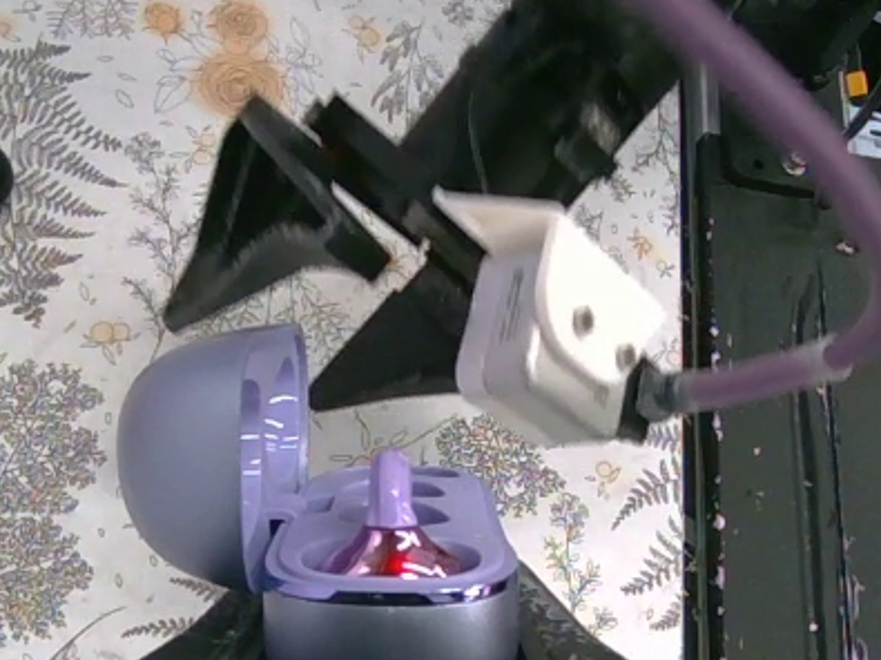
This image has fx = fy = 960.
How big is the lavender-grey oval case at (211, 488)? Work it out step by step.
Real size ~ 2.7 cm
Edge pixels: (211, 337), (211, 580)
Apparent size = 580 - 337 = 243 px
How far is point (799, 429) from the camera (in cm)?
46.4
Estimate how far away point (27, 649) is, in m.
0.369
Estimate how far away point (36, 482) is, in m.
0.392
